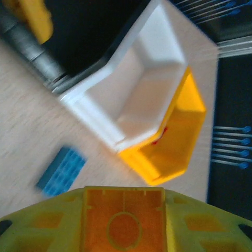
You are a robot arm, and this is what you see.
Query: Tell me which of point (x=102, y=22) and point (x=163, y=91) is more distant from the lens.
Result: point (x=163, y=91)
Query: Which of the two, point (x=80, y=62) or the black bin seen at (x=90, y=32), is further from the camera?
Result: the black bin seen at (x=90, y=32)
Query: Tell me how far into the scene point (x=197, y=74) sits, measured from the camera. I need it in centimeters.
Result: 54.7 cm
